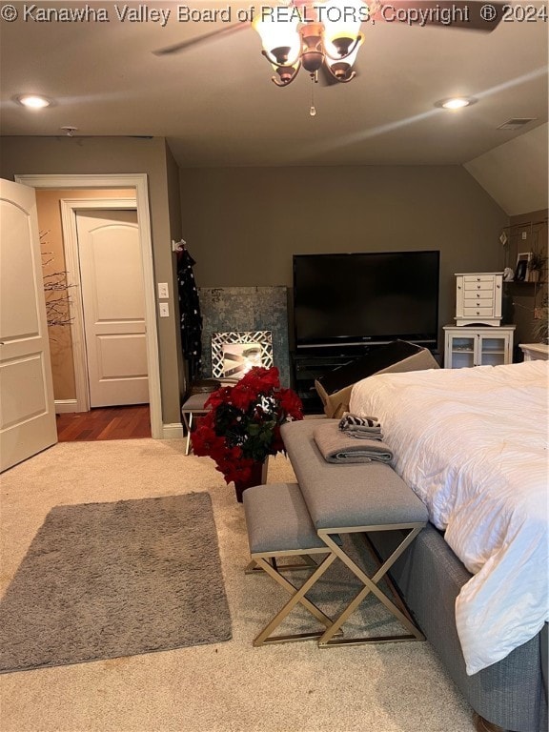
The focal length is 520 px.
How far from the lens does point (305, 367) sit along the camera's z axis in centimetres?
506

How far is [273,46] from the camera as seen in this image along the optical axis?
6.07ft

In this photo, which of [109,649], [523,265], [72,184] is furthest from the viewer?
[523,265]

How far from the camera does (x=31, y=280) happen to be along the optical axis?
407 centimetres

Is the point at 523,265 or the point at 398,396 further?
the point at 523,265

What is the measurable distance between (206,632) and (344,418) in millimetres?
1028

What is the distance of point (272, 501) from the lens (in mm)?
2111

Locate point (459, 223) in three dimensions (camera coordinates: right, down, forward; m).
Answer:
(1.93, -1.48, 5.45)

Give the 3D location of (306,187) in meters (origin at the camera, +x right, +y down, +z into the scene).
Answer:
(0.32, -1.80, 5.28)

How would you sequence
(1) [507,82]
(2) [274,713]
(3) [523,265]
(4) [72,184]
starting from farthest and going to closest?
(3) [523,265] > (4) [72,184] > (1) [507,82] > (2) [274,713]

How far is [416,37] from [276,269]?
3.06 meters

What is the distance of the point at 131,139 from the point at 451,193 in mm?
3230

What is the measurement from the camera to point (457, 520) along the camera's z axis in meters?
1.69

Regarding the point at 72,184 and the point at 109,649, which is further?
the point at 72,184

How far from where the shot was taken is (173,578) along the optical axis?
2.39 m

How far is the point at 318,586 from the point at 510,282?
4.20 meters

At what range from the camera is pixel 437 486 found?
1.85 meters

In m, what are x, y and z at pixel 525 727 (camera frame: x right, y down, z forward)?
(0.69, 0.99, 1.44)

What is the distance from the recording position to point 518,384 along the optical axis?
2623 mm

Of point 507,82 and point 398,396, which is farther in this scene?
point 507,82

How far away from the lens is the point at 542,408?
2217mm

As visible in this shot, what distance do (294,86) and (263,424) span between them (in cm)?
195

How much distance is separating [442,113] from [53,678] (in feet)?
12.8
